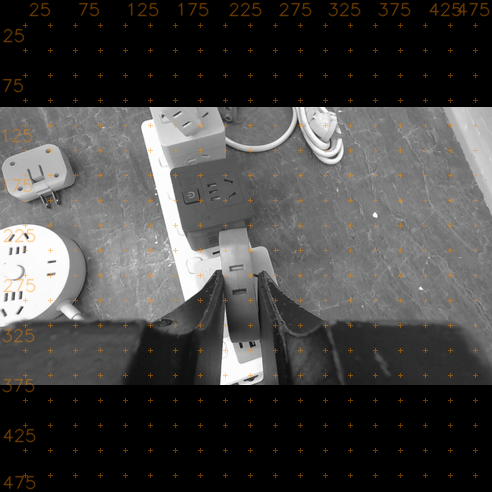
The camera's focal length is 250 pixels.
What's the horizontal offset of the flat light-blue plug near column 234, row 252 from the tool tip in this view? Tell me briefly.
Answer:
0.4 cm to the left, roughly.
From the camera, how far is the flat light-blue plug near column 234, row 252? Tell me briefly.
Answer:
Looks like 13.5 cm.
